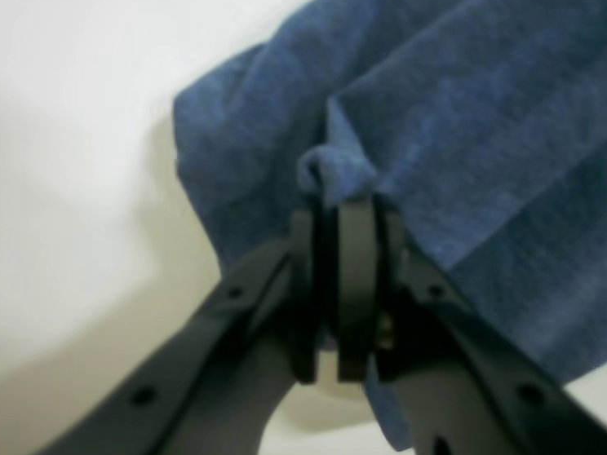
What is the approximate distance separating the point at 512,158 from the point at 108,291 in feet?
0.609

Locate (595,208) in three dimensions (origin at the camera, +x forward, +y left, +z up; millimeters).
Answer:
(133, -93, 6)

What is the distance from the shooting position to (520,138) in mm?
134

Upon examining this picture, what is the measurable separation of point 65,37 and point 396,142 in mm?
152

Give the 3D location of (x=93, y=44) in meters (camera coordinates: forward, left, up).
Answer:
(0.195, 0.086, 0.076)

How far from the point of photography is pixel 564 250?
0.136m

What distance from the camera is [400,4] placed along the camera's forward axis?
0.456ft

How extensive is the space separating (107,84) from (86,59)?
0.045ft

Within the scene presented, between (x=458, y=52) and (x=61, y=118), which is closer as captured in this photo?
(x=458, y=52)

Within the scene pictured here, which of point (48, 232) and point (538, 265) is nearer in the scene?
point (538, 265)

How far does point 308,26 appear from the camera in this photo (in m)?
0.140

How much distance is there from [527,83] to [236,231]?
0.348ft

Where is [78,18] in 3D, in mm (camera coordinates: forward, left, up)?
(195, 92, 86)

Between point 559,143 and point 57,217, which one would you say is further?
point 57,217

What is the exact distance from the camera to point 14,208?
226mm

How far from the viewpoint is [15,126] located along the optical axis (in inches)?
8.51

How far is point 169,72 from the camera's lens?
0.186 metres

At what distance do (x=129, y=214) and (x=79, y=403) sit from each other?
11.3 cm

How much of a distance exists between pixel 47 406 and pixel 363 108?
235mm

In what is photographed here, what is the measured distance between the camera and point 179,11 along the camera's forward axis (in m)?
0.180

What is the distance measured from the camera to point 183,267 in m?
0.202
